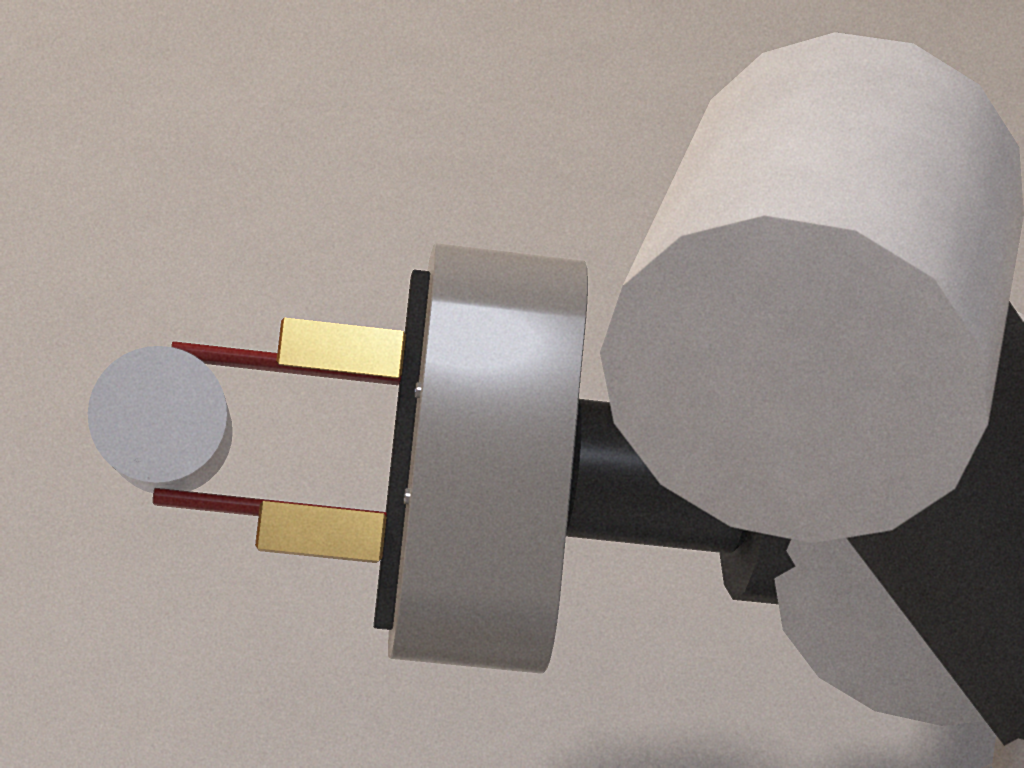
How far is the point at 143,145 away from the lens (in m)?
1.097

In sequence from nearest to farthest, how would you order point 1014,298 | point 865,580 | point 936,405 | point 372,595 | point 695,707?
point 936,405, point 865,580, point 695,707, point 372,595, point 1014,298

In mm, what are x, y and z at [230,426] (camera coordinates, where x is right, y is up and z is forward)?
(-92, -14, 648)

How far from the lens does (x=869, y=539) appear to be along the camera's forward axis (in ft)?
1.782

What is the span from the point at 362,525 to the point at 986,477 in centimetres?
20.8

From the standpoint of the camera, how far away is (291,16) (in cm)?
123.6

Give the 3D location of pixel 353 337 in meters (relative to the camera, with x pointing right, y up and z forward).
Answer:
(-0.051, 0.015, 0.641)

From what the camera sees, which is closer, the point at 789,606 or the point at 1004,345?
the point at 1004,345

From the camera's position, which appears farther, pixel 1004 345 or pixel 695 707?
pixel 695 707

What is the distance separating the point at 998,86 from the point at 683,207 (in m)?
0.720

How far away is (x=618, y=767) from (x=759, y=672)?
75 mm

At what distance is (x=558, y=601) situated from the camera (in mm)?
617

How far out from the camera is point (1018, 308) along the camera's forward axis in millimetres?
970

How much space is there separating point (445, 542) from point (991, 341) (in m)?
0.195

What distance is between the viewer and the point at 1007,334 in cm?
52.4

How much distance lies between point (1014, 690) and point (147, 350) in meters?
0.279

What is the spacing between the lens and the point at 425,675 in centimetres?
75.5

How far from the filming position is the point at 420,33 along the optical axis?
1218 millimetres

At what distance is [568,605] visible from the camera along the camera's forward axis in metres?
0.788

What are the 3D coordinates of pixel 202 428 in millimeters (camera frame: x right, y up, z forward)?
(-96, -14, 615)

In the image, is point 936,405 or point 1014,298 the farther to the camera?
point 1014,298

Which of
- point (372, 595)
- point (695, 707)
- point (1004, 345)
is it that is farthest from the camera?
point (372, 595)

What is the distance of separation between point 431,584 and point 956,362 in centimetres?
20.1
